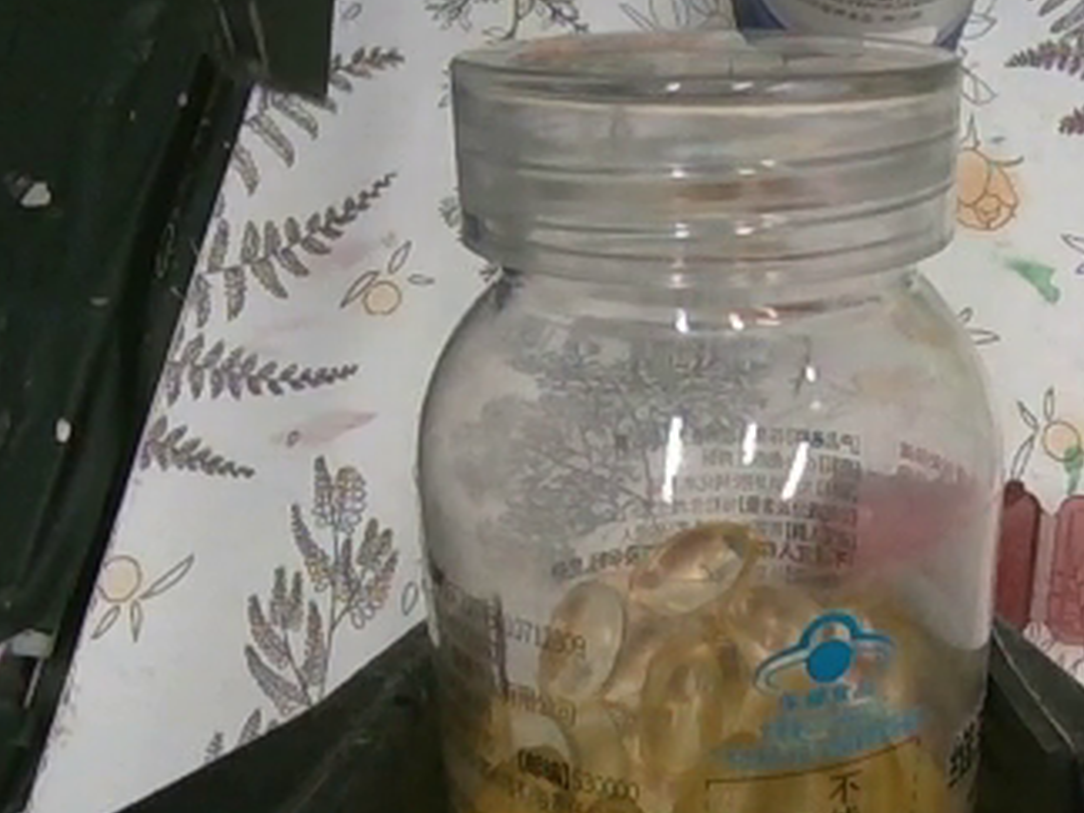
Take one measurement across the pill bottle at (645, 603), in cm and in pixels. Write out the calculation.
Physical size ≈ 4.7 cm
Opposite edges: (429, 603), (988, 603)
Size in pixels = 988 - 429 = 559 px
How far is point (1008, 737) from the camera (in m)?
0.112
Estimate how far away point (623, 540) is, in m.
0.097
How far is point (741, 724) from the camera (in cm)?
9.9
